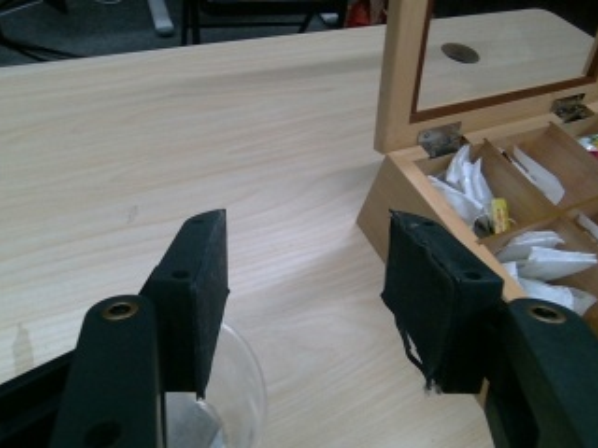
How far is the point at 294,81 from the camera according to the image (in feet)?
1.442

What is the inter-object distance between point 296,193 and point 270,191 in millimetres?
22

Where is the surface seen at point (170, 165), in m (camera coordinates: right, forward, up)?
(-0.108, 0.336, 0.050)

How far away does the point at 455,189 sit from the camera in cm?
27.2

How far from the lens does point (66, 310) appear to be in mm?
247

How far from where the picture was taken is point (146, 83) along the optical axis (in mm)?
400

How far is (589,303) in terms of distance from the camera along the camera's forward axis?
9.96 inches

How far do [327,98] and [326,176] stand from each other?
4.65 inches

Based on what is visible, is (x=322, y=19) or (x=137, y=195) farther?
(x=322, y=19)

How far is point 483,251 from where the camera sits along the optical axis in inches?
9.13

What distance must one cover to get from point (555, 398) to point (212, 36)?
178.8 cm

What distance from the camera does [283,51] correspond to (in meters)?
0.476

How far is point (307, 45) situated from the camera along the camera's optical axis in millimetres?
492

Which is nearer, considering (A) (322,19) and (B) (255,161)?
(B) (255,161)

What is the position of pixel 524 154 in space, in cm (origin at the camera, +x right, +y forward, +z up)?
(16.6, 31.0, 5.2)

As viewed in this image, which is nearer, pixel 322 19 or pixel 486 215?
pixel 486 215

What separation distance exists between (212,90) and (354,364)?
11.73 inches
